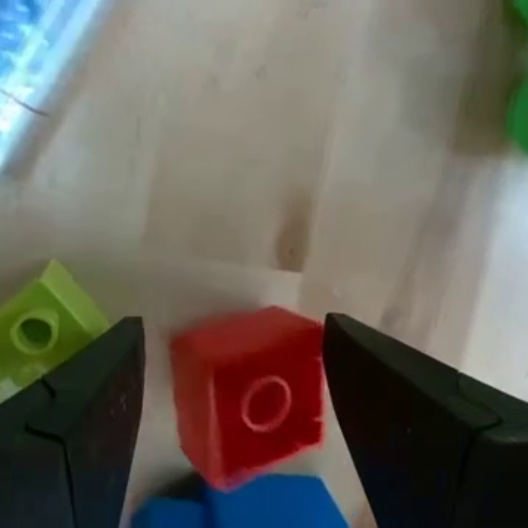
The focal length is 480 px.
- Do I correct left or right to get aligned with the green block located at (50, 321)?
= left
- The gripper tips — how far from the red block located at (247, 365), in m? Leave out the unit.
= 0.007
